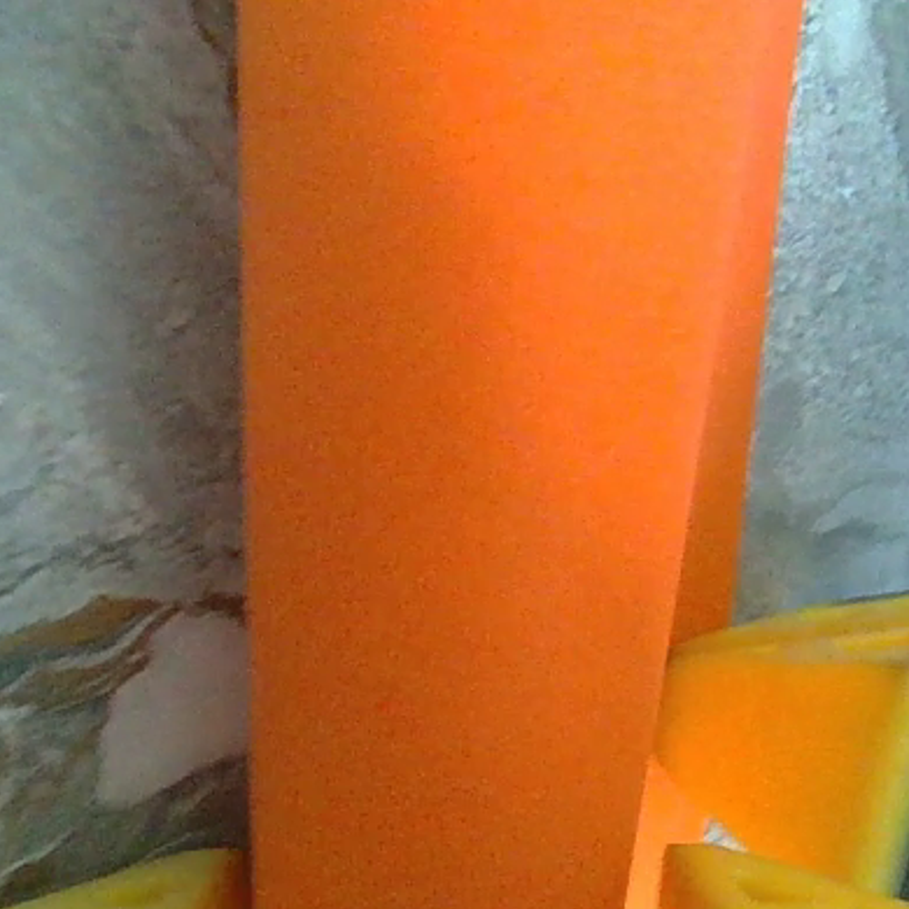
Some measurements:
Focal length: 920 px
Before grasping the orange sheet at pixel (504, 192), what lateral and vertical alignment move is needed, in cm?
right: 0.3 and up: 6.7

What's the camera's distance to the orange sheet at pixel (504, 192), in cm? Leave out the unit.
6.2

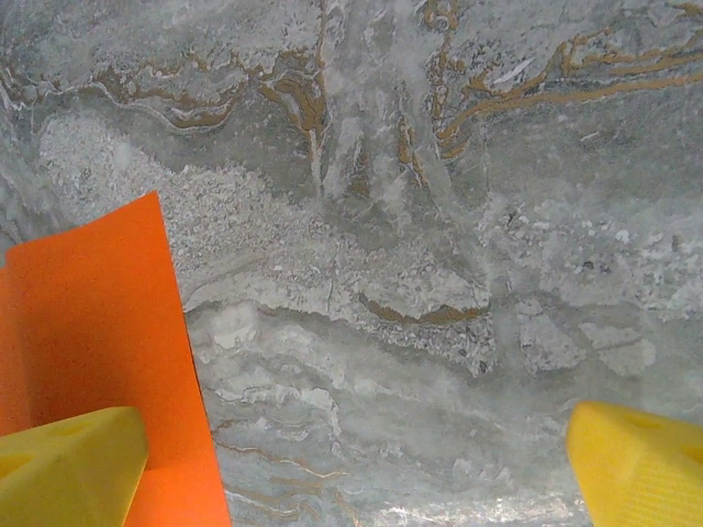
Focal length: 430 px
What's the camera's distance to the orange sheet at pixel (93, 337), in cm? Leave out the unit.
20.3

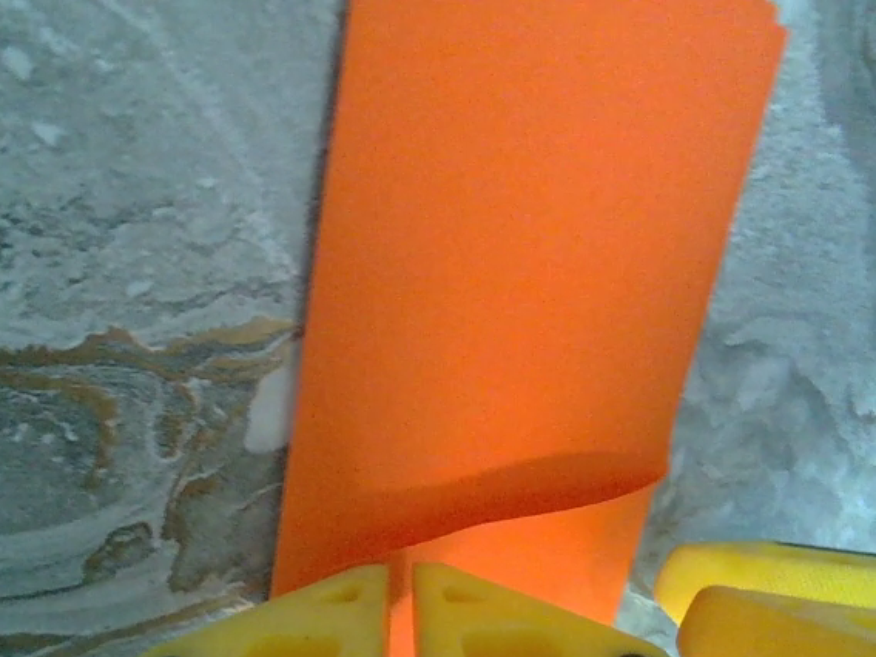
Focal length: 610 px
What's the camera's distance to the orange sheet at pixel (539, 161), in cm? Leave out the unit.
10.0

